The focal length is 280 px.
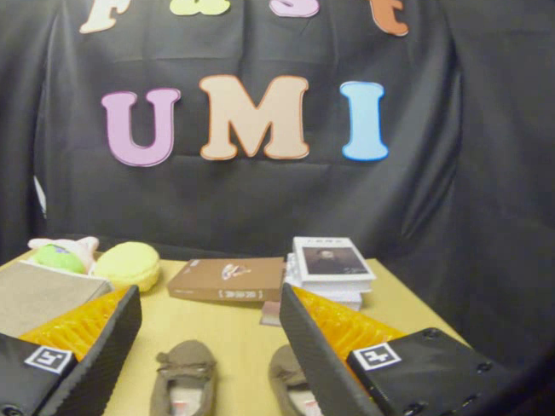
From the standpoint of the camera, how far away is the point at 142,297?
0.585m

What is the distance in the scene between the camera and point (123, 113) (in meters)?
0.860

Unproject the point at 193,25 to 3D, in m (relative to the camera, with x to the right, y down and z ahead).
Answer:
(-0.275, -0.785, 0.799)

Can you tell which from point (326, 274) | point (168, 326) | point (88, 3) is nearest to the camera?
point (168, 326)

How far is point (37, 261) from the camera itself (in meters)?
0.477

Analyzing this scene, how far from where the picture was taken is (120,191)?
3.058 ft

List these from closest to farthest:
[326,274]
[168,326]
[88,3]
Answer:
[168,326] < [326,274] < [88,3]

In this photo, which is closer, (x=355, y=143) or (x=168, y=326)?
(x=168, y=326)

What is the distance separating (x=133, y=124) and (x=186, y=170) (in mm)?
286

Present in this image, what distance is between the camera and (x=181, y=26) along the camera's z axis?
796mm

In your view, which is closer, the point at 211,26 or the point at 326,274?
the point at 326,274

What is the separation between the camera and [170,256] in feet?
3.303

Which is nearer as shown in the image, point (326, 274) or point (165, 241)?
point (326, 274)

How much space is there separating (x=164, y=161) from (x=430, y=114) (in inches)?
40.31

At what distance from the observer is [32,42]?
601mm

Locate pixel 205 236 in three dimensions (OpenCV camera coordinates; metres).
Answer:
(-0.261, 0.123, 0.994)

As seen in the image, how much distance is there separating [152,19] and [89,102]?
473 mm

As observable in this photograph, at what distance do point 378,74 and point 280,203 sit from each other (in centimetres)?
67.0

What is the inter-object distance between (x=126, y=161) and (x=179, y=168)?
211 mm

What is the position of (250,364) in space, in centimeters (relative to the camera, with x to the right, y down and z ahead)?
(-3.0, 31.5, 41.7)

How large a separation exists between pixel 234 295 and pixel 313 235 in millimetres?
480

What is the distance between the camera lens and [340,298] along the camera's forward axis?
0.549 metres

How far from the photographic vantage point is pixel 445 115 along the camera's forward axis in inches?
36.40
